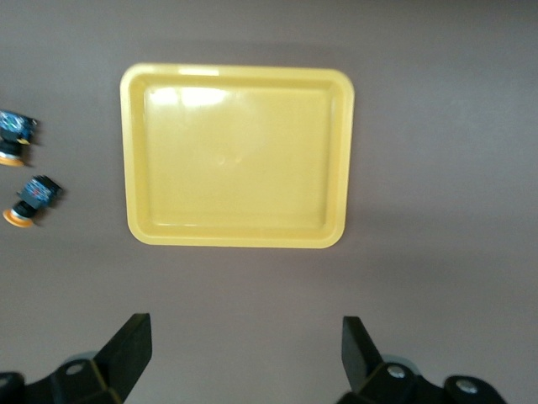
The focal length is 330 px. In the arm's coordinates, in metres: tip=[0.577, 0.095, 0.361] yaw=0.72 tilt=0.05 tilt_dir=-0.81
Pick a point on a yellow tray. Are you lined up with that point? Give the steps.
Yellow tray: pixel (236, 151)
Going straight down, the gripper lands at: (261, 203)
Error right in the image ≈ -0.037 m
Error up in the image ≈ 0.083 m
Image right, in the arm's axes = (cos(yaw), sin(yaw)) = (cos(0.72), sin(0.72)) = (0.752, 0.659)
Image up, in the arm's axes = (-sin(yaw), cos(yaw)) = (-0.659, 0.752)
Move = error right × image right + error up × image up = -0.037 × (0.752, 0.659) + 0.083 × (-0.659, 0.752) = (-0.083, 0.038) m
New position = tip + move = (0.577, 0.095) + (-0.083, 0.038) = (0.494, 0.133) m
Length of the move = √((-0.083)² + 0.038²) = 0.091 m
Lined up (within 0.02 m)? 0.091 ≥ 0.02, so no
